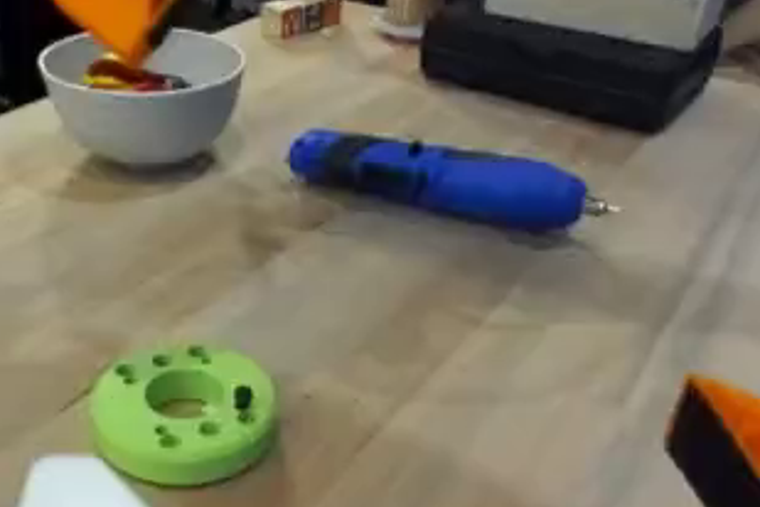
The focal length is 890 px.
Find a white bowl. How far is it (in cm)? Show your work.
Position in the image: (136, 126)
Edges: (52, 103), (236, 93)
Size in the image = √((236 − 52)² + (103 − 93)²) = 184 px
Actual size ≈ 13.0 cm
Distance from the camera = focal length × actual size ÷ size in the image = 890 × 13.0 ÷ 184 = 62.9 cm
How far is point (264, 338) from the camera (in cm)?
50.3
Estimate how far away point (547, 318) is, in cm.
52.8
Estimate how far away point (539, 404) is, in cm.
46.1
